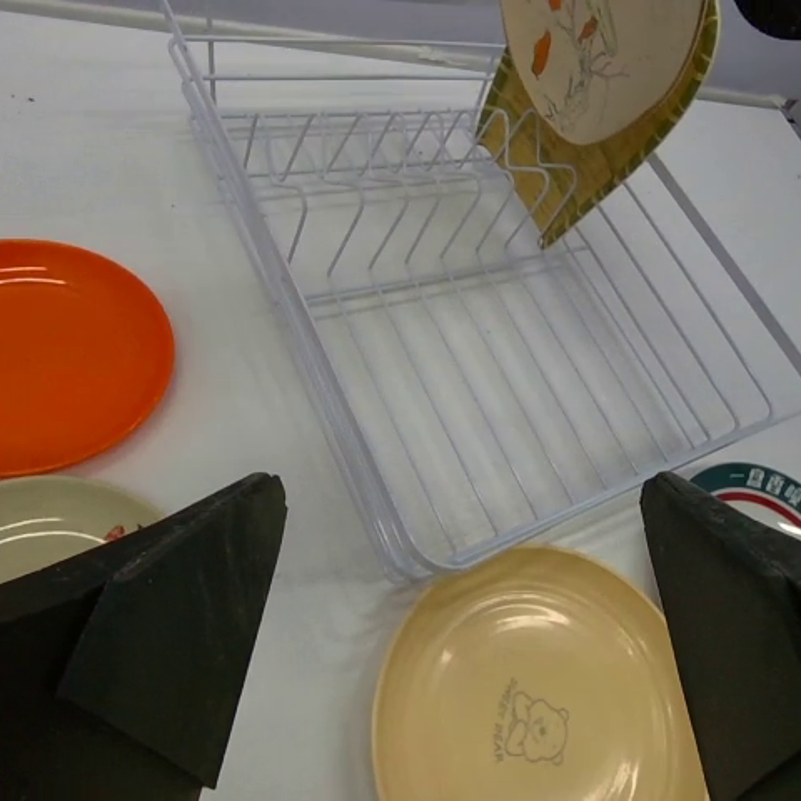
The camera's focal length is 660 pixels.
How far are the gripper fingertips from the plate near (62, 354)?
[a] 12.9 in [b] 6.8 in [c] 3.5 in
a
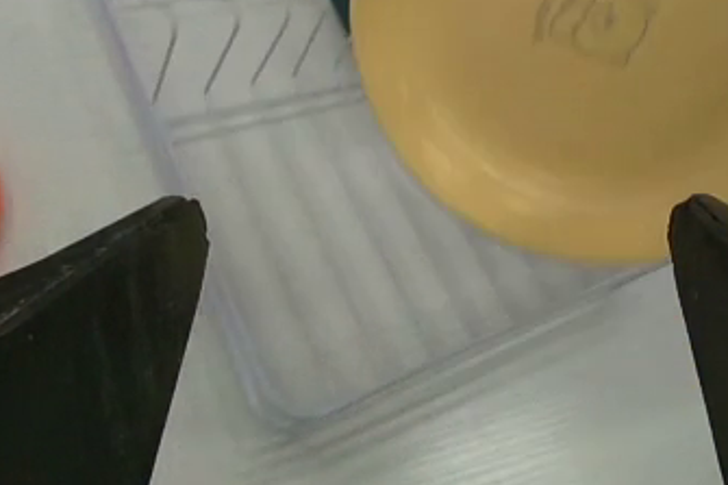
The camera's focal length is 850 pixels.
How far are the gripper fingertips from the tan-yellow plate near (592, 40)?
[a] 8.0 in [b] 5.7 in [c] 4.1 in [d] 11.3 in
a
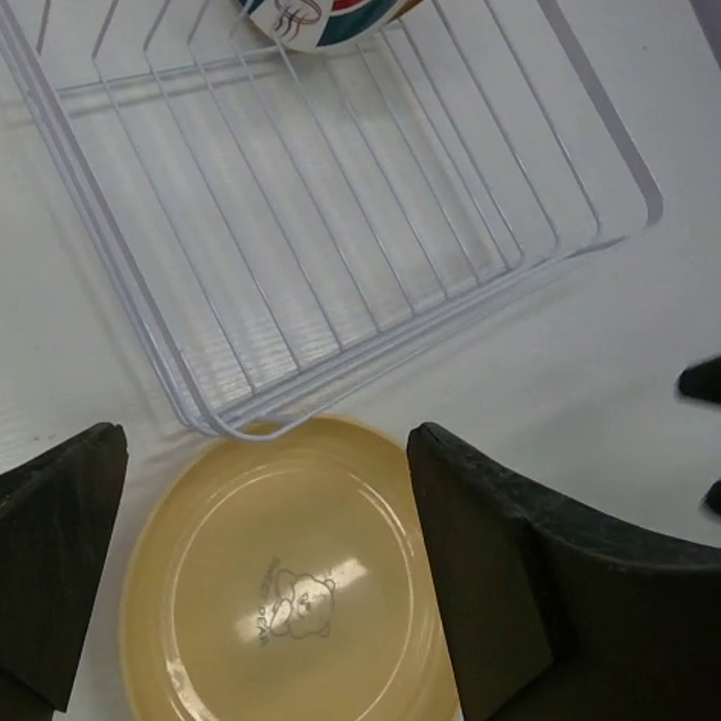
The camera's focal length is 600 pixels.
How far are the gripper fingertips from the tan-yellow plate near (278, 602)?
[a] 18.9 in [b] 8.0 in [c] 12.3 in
b
